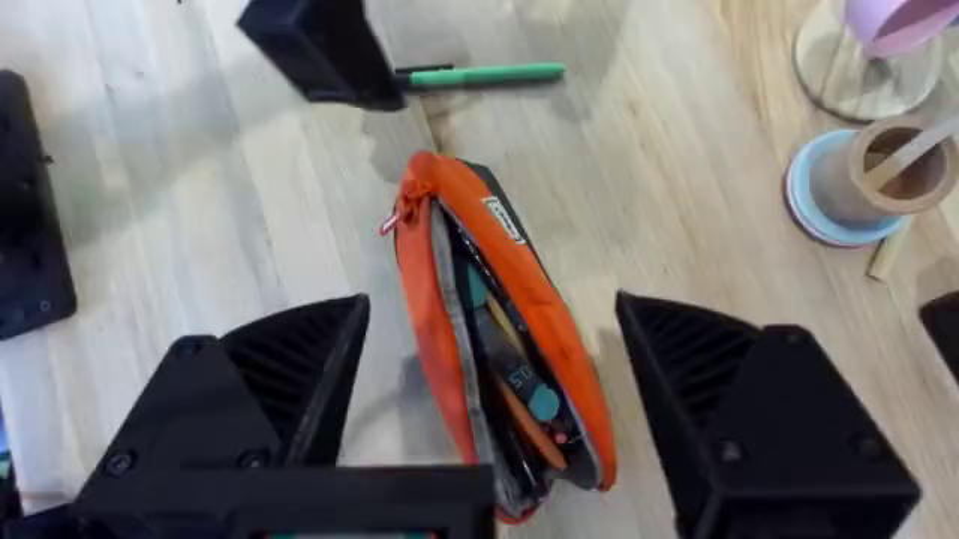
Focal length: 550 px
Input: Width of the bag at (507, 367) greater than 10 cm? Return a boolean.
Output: False
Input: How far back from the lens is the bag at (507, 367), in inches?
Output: 13.6 in
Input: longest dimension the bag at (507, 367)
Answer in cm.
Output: 21.4 cm
